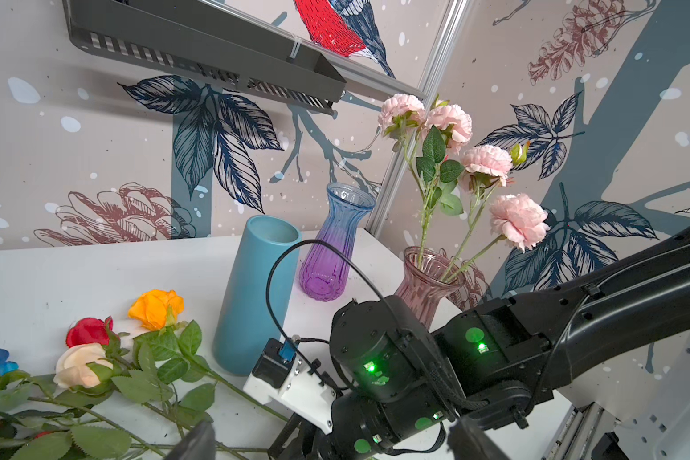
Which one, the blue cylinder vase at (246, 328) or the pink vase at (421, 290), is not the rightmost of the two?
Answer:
The blue cylinder vase.
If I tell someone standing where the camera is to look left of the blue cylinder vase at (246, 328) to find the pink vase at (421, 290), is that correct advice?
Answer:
No.
